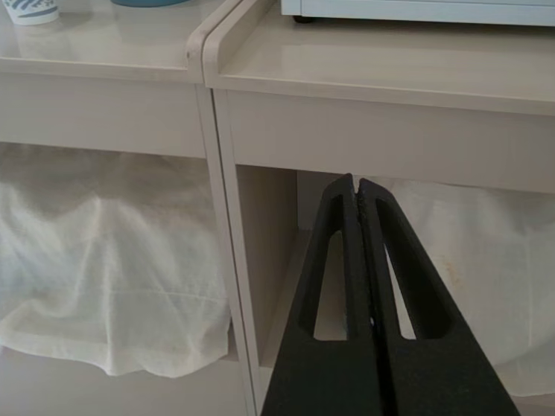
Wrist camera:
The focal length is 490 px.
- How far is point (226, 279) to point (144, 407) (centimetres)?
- The distance is about 43.6 cm.
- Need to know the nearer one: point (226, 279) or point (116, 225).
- I'd say point (226, 279).
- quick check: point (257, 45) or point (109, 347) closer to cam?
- It looks like point (257, 45) is nearer.
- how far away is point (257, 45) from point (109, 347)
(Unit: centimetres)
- 55.1 cm or so.
